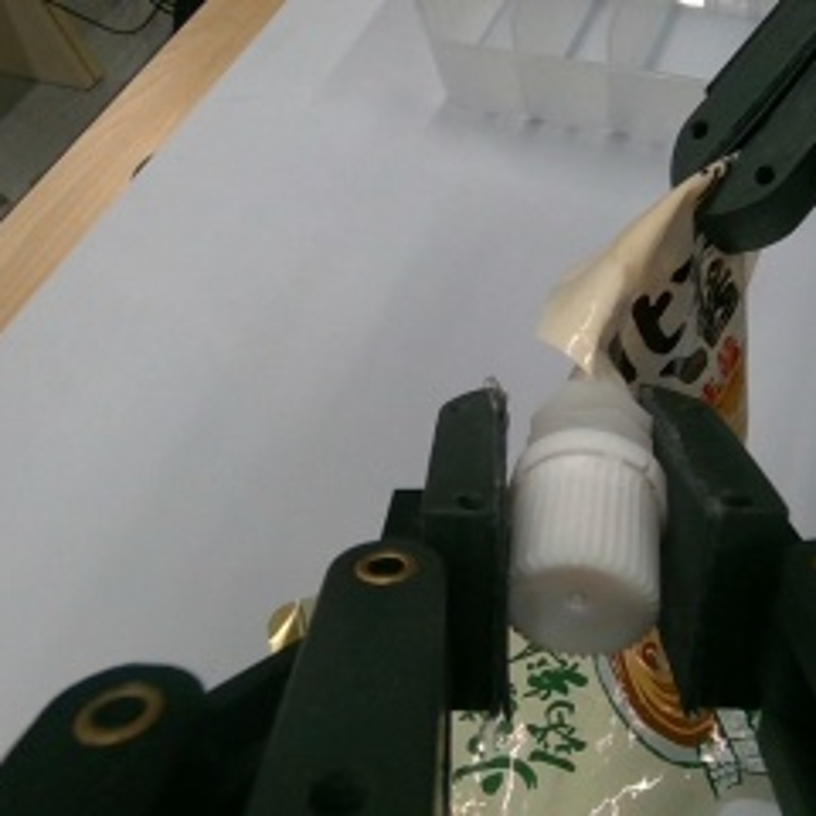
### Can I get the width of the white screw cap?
I'd put it at 1.8 cm.

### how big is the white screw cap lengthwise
Probably 3.5 cm.

